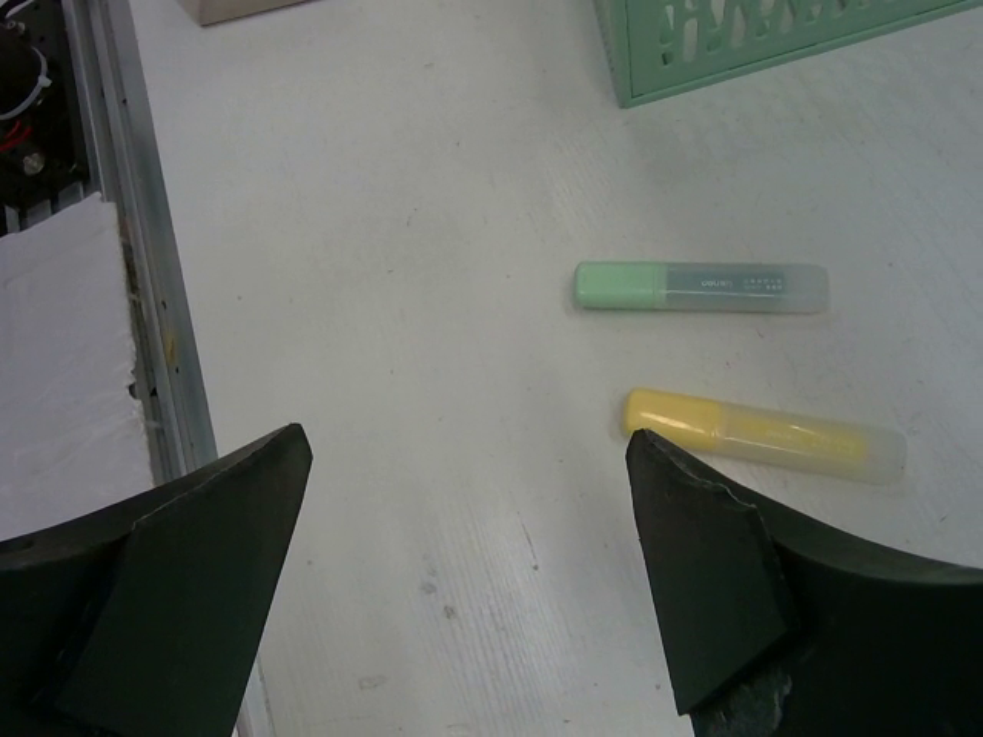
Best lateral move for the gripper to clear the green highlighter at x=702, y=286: left.
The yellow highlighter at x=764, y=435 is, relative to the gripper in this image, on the right.
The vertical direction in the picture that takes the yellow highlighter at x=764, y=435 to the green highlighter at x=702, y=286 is up.
